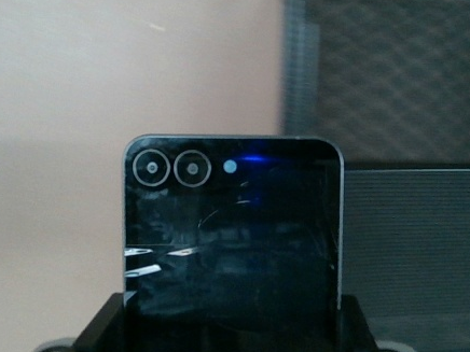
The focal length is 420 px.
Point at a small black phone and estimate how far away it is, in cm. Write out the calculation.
Pixel: (232, 252)
Endpoints: (124, 256), (339, 259)
Size in pixels = √((339 − 124)² + (259 − 256)²) = 215 px
Actual size ≈ 7.3 cm
Distance = focal length × actual size ÷ size in pixels = 420 × 7.3 ÷ 215 = 14.3 cm
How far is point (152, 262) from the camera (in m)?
0.141
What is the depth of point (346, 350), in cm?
13.3
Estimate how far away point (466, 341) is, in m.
0.406
